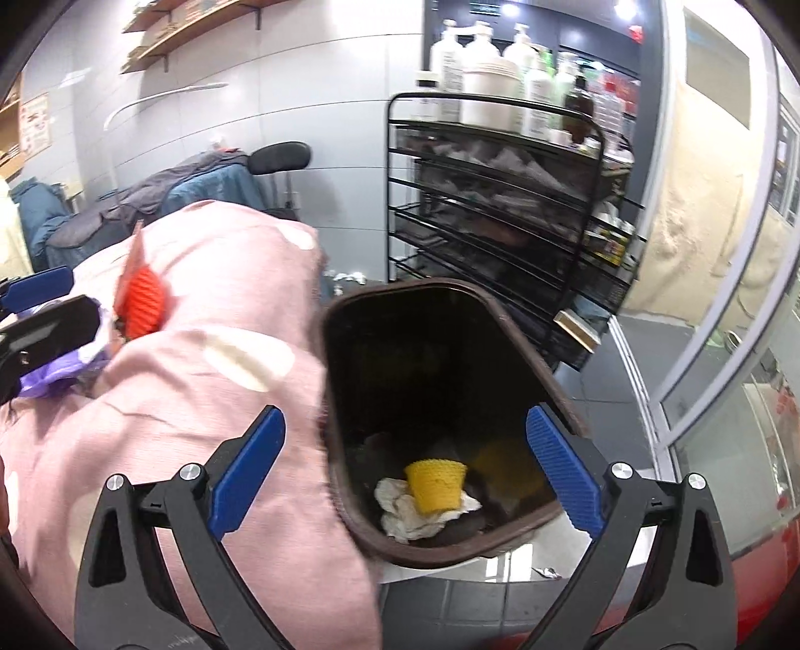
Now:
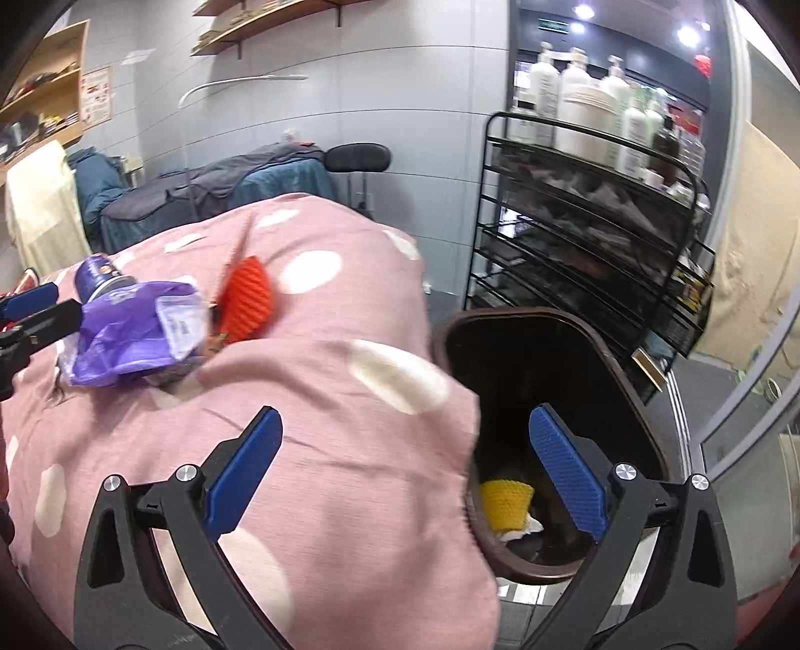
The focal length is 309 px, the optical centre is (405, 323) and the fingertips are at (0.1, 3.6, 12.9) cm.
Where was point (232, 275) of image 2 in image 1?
[128, 285]
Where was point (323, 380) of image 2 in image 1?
[178, 364]
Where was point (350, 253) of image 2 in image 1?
[234, 250]
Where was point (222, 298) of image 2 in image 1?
[122, 307]
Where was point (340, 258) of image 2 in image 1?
[225, 256]
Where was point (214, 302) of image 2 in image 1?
[117, 312]
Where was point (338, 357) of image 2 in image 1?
[194, 343]
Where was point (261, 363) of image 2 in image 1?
[139, 357]
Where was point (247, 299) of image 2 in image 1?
[141, 305]
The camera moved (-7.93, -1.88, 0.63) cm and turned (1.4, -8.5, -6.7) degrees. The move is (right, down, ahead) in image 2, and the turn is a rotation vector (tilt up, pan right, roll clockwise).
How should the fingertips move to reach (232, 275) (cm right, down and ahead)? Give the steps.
Match in image 1: (128, 285)
Lens distortion: too large to triangulate
Depth by eye ≈ 24.3 cm
Right of the camera ≈ -15.5 cm
Down from the camera ≈ -4.3 cm
Offset = (right, down, depth) - fingertips = (-15.5, -4.3, 24.3) - (0.1, 3.6, 12.9) = (-15.6, -7.9, 11.4) cm
Between the fingers? no
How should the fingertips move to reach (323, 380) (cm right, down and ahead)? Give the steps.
Match in image 1: (178, 364)
Lens distortion: too large to triangulate
Depth by eye ≈ 17.9 cm
Right of the camera ≈ -4.9 cm
Down from the camera ≈ 3.4 cm
Offset = (right, down, depth) - fingertips = (-4.9, 3.4, 17.9) - (0.1, 3.6, 12.9) = (-5.0, -0.2, 5.0) cm
Between the fingers? no
